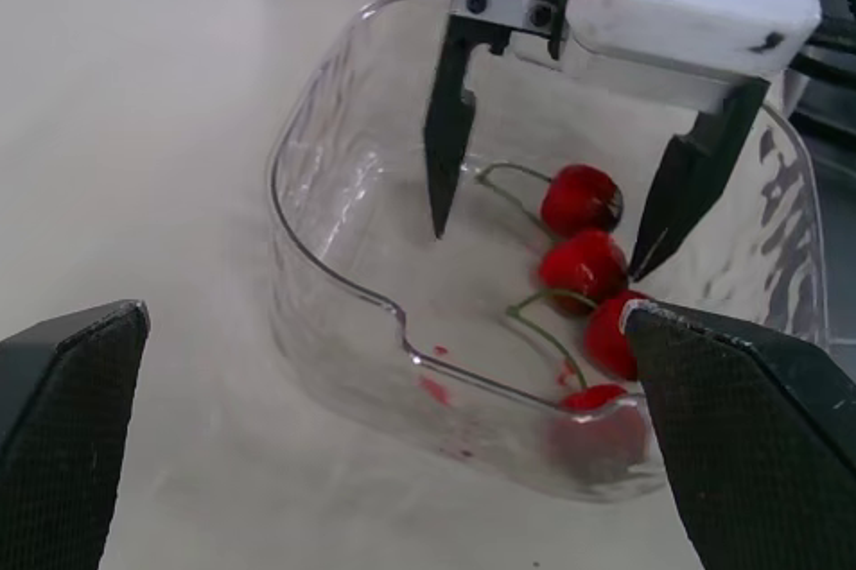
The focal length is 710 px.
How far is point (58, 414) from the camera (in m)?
0.070
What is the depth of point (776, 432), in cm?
6.8
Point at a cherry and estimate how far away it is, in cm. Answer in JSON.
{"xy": [582, 199], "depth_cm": 26.6}
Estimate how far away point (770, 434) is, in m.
0.069
